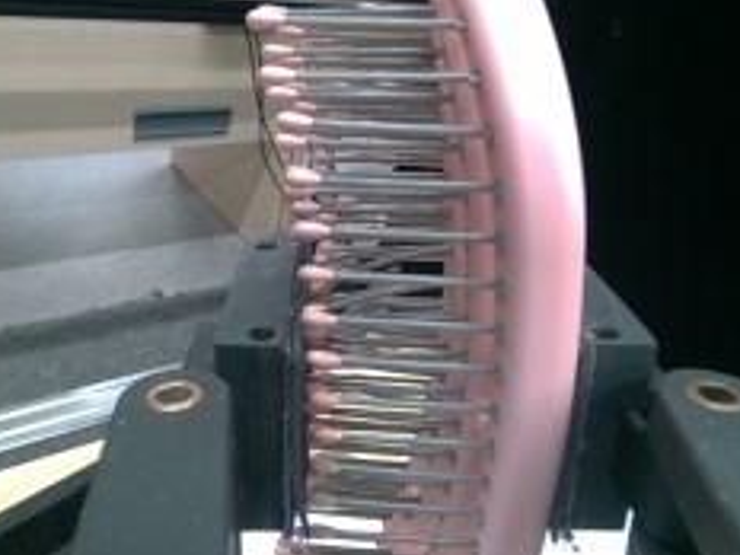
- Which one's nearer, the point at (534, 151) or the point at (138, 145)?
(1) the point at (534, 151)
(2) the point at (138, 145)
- 1
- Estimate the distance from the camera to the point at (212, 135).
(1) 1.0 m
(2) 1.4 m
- 2
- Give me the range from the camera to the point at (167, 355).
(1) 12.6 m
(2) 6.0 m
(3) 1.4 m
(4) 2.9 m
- 3
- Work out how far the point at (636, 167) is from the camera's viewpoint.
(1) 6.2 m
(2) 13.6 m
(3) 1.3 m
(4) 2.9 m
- 3
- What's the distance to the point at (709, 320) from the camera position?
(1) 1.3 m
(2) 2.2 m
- 1
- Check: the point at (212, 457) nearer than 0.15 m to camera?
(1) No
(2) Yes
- 2
